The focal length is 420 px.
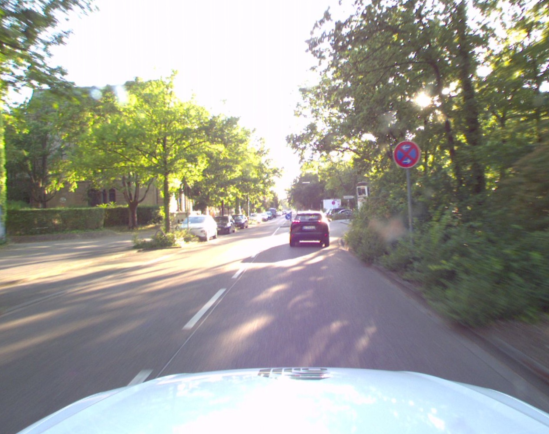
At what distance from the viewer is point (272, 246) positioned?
18287 mm

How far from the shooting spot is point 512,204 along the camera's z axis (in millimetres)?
6418

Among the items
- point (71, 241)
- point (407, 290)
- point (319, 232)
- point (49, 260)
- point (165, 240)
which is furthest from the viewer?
point (71, 241)

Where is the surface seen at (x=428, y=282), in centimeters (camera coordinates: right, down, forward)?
(256, 107, 696)

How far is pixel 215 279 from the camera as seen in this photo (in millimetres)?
9800

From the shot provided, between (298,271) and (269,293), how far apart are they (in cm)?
298

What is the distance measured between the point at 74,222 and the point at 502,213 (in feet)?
99.9

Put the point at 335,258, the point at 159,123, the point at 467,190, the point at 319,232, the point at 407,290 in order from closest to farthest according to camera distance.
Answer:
the point at 407,290 < the point at 467,190 < the point at 335,258 < the point at 319,232 < the point at 159,123

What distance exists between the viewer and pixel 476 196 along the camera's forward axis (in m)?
10.3

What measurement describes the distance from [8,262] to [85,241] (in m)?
12.1

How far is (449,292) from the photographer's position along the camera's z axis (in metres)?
5.66

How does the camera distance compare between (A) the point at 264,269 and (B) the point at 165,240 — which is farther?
(B) the point at 165,240

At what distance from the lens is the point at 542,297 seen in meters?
5.10

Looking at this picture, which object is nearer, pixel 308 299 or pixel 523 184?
pixel 523 184

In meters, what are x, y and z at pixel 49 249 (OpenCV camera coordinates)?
(-10.89, 1.54, 20.99)

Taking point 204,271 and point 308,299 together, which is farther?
point 204,271

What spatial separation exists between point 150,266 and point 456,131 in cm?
964

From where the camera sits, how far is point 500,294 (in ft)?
16.8

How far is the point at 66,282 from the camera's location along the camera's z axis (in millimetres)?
10491

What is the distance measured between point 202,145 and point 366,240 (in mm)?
12135

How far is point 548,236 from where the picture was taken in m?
5.35

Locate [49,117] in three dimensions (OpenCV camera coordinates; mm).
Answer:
(-5734, -2531, 10974)

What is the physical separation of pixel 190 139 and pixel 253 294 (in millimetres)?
15024
